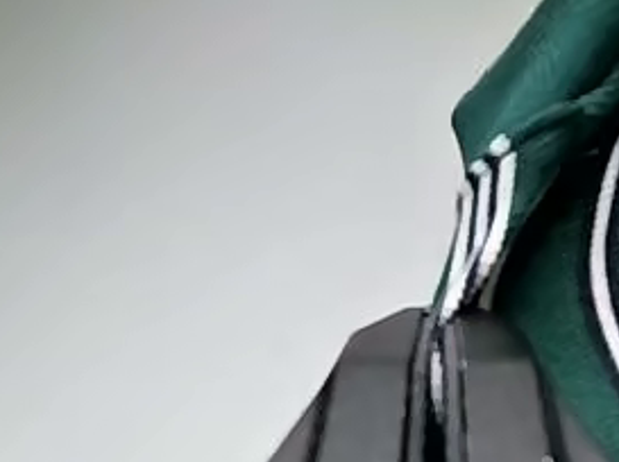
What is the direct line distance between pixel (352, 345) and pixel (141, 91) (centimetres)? They're about 85.6 cm apart.
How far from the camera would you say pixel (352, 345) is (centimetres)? 8.1 cm, roughly.
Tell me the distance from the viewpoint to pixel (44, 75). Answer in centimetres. About 91.4 cm.
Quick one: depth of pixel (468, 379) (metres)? Approximately 0.073 m.
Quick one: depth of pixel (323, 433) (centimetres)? Maybe 7.0 cm.
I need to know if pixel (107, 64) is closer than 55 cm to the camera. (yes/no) no
